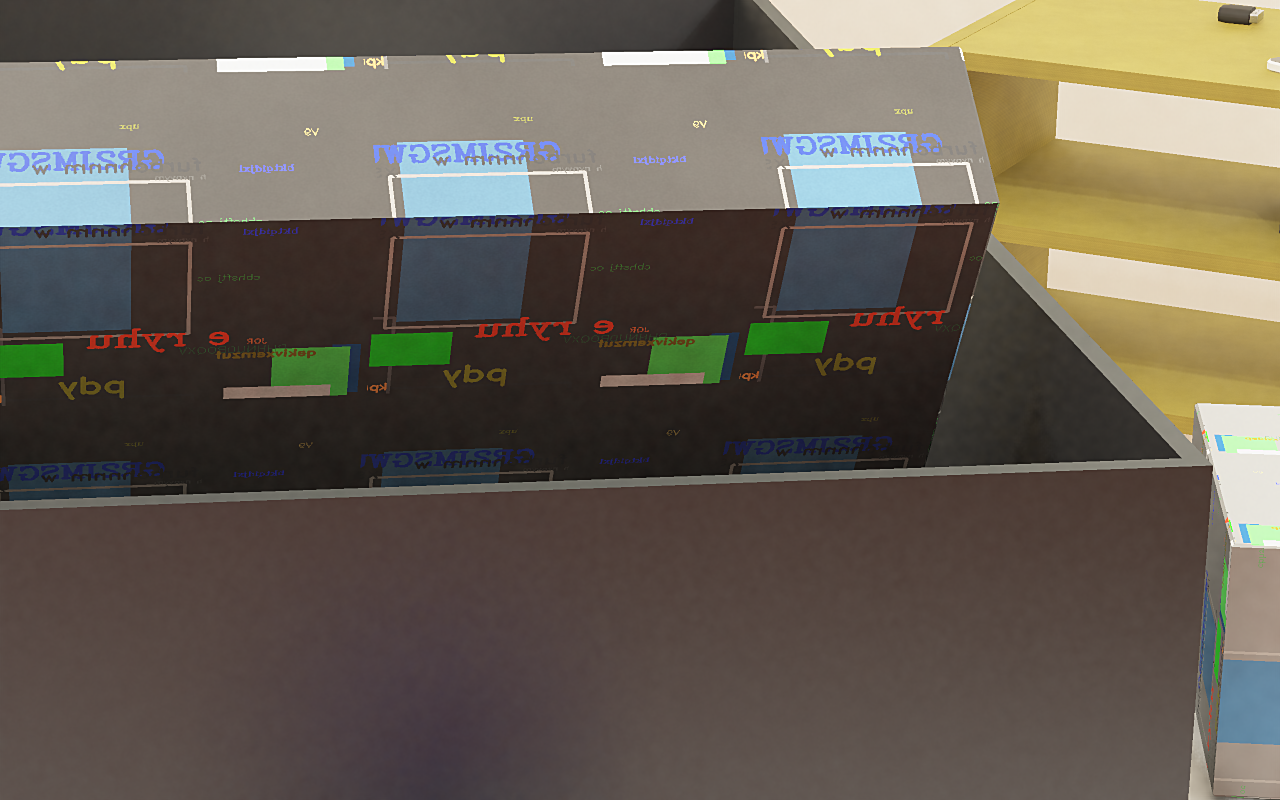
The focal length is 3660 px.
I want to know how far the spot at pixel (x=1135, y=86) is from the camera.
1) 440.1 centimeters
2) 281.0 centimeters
2
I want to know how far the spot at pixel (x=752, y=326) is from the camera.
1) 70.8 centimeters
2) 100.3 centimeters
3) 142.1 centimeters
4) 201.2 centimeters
2
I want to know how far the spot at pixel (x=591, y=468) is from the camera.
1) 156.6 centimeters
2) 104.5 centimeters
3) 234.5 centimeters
2
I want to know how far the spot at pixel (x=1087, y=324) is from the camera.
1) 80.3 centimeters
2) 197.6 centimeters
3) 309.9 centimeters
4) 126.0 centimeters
3
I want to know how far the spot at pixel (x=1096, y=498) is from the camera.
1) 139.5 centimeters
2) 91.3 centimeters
2
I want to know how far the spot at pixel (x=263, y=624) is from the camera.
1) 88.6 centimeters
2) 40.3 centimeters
1
